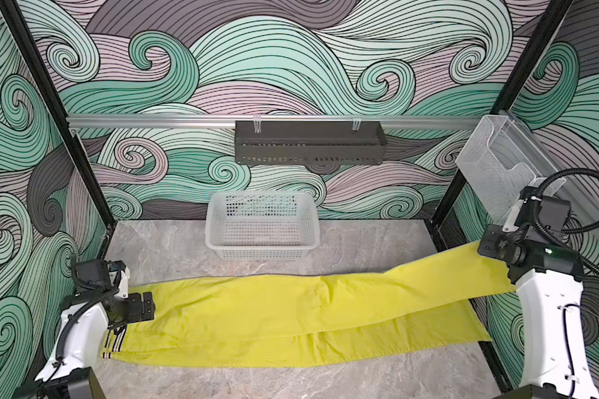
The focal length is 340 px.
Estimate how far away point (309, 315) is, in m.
0.965
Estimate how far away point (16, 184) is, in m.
0.810
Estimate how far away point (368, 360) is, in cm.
90.3
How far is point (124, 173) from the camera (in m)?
1.131
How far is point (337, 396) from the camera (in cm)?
84.9
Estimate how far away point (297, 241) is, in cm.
117.0
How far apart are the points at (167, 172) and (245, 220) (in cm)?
31.2
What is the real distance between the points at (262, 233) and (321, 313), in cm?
36.5
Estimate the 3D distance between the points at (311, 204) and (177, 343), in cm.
61.5
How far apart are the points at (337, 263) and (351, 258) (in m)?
0.053
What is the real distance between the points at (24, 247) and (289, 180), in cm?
77.3
